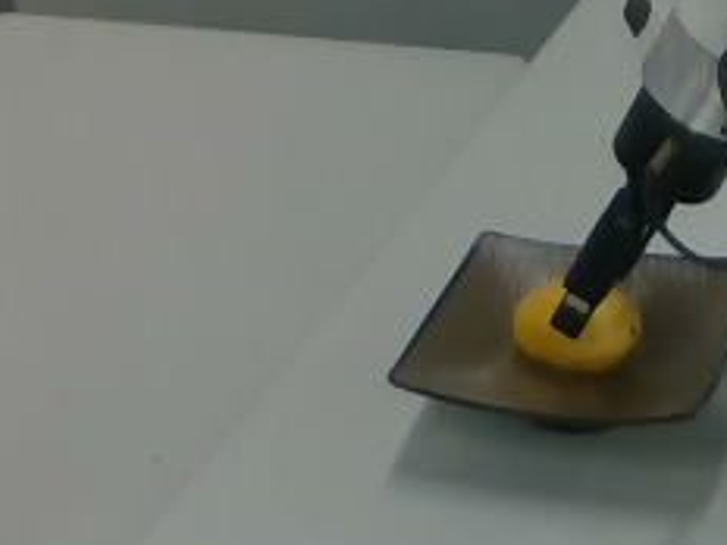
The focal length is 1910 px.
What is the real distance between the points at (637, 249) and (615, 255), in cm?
3.9
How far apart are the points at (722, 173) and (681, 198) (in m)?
0.03
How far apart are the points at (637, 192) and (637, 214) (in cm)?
1.3
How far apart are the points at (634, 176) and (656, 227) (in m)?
0.04
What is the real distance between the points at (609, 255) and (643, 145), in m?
0.07
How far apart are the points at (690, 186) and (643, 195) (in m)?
0.03
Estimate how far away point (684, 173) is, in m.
1.17
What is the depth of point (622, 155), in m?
1.18
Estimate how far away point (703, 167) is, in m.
1.17
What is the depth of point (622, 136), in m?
1.18
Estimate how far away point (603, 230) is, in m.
1.17
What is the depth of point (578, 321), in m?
1.23
